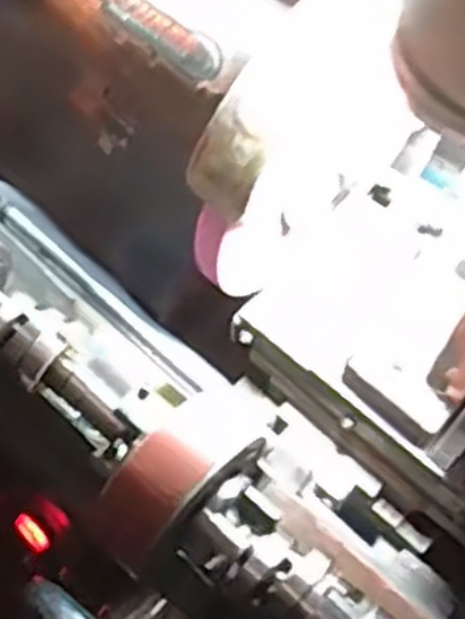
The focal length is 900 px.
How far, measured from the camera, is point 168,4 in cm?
54.4

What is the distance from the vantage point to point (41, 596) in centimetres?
48.3

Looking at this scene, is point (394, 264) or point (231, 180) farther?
point (394, 264)

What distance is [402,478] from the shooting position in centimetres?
54.2

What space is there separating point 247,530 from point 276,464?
0.061 meters

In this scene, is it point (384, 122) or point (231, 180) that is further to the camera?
point (384, 122)

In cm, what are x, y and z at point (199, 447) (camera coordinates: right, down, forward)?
(-1.4, 5.5, 36.7)

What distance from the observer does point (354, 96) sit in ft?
1.882

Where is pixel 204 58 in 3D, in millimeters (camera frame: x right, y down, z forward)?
(-15, -134, 470)

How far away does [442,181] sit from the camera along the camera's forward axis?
2.363 ft

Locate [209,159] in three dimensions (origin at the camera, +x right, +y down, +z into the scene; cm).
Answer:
(-1.0, -6.9, 40.7)

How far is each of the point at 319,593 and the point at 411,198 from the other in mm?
328

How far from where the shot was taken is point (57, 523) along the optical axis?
656mm

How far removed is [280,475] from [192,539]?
7.9 cm

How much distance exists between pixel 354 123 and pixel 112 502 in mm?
317

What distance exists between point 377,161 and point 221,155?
0.213 meters

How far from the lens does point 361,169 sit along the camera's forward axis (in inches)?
23.36

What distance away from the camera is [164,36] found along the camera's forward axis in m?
0.483

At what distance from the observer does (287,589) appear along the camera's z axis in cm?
37.3

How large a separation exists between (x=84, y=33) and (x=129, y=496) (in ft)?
0.923
